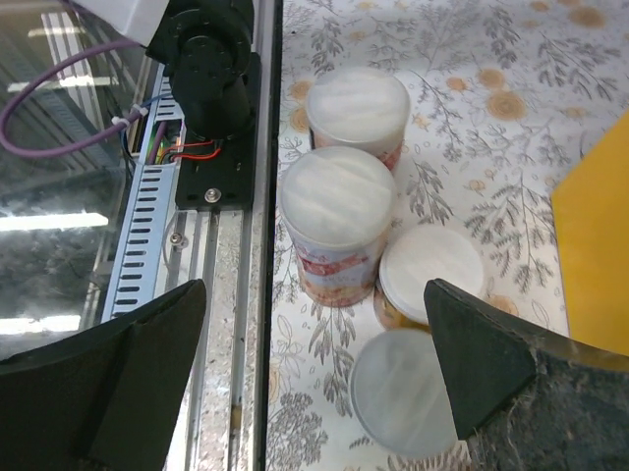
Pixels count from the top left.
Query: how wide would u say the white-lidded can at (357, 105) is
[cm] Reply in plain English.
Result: The real-world width of the white-lidded can at (357, 105) is close to 6.4 centimetres.
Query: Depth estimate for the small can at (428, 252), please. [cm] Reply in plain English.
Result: From the lens, the small can at (428, 252) is about 24.3 centimetres away.
